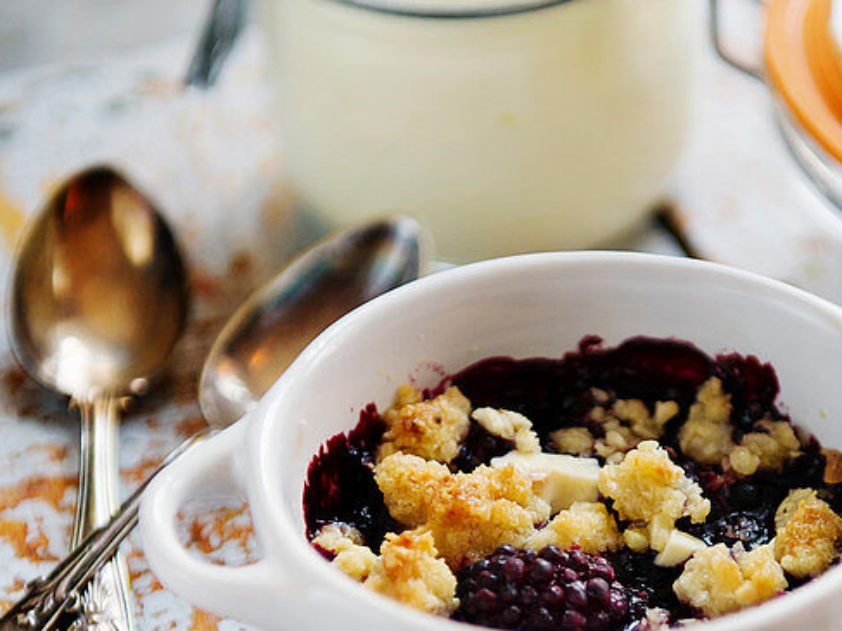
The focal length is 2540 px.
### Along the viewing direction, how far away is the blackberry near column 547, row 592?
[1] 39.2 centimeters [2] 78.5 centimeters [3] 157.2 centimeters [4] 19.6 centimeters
1

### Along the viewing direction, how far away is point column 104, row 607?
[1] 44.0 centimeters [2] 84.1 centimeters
1

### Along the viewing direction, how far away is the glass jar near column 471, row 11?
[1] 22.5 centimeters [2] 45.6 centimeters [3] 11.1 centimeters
2

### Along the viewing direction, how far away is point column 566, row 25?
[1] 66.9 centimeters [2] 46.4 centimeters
2

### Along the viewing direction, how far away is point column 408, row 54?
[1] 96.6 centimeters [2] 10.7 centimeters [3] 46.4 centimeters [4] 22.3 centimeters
3

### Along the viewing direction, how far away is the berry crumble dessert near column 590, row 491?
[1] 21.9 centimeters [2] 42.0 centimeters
2

